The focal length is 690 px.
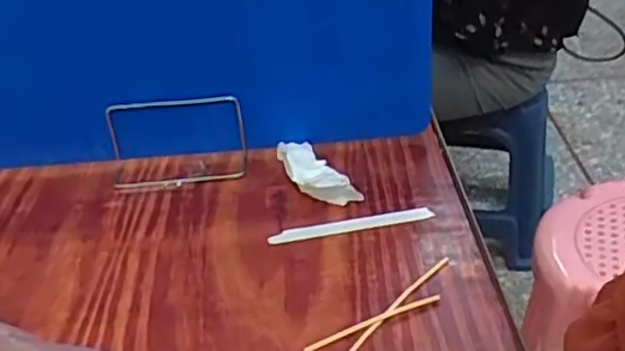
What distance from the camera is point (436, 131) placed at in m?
0.810

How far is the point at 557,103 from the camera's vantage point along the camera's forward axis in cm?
206.9

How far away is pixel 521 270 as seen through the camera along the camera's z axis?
59.12 inches

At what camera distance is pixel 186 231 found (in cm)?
70.8

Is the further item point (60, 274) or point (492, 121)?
point (492, 121)

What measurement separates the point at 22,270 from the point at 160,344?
196 mm

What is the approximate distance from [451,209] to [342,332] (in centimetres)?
20.6

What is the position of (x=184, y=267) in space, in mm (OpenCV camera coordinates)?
(-123, 89, 668)

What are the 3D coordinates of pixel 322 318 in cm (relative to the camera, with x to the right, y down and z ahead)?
(0.8, 12.1, 58.9)

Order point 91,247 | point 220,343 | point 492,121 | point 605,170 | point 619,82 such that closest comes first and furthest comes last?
point 220,343
point 91,247
point 492,121
point 605,170
point 619,82

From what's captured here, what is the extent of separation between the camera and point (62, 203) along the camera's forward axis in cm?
76.2

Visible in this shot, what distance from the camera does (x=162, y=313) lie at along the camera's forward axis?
0.601 meters

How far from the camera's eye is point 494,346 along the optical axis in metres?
0.551

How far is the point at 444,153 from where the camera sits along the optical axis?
2.581ft

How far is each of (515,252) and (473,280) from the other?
94.2cm

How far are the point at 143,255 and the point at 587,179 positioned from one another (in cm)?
142.6

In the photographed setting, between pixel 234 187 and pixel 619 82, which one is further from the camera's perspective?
pixel 619 82

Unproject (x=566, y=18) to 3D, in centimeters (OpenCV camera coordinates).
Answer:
(46.0, -28.4, 125.3)

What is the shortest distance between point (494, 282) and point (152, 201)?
1.192 feet

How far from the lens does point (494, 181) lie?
1.796 meters

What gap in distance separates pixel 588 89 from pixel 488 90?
3.471 ft

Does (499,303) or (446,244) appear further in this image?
(446,244)

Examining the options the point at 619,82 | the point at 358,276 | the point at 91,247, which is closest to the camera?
the point at 358,276
